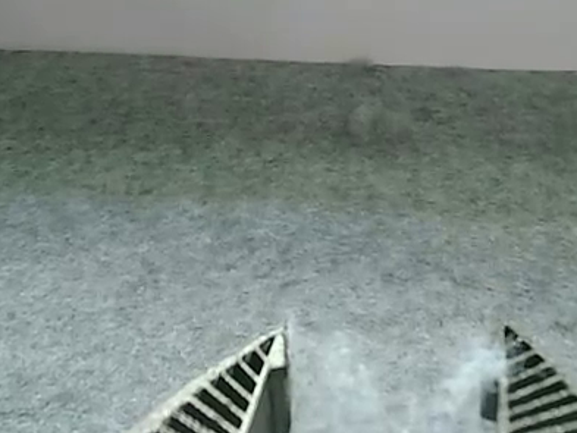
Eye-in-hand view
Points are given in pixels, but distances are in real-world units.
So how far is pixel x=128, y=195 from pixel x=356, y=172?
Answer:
About 121 mm apart.
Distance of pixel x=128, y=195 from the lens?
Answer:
Pixel x=128, y=195 sits about 351 mm away.
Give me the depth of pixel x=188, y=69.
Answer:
Approximately 459 mm.
